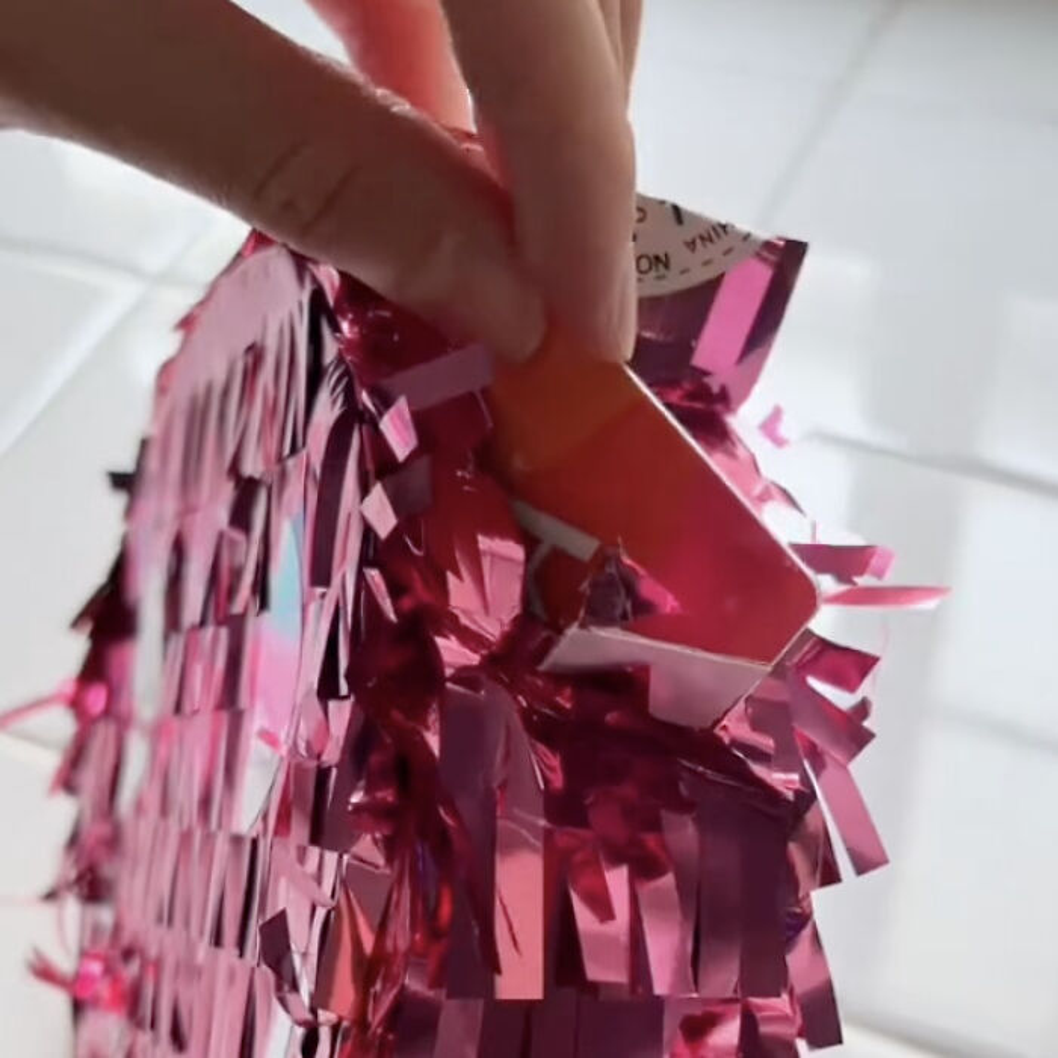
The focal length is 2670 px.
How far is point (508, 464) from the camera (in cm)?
57.5
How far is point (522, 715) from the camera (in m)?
0.575
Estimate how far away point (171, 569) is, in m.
0.738
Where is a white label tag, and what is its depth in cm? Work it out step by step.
Position in the image: (683, 247)
Opposite edges: (635, 247), (759, 248)
Span in the image = sqrt((759 - 635)**2 + (248 - 247)**2) = 124 px
True span ~ 2.8 cm
Depth = focal length * true span / span in the image = 2670 * 2.8 / 124 = 60.3 cm
